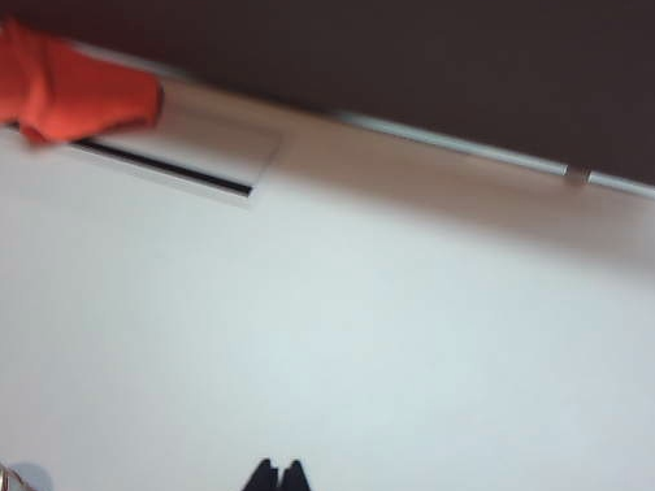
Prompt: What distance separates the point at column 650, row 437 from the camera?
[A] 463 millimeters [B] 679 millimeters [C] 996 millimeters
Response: A

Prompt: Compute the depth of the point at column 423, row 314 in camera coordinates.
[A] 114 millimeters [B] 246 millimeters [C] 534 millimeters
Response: C

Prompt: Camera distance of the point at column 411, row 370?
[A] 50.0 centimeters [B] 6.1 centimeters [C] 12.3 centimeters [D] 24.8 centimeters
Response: A

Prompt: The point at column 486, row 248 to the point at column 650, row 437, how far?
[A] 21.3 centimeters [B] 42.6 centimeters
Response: A

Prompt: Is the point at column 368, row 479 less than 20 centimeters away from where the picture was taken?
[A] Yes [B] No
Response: B

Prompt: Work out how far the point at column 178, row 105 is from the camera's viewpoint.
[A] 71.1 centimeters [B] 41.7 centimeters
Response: A

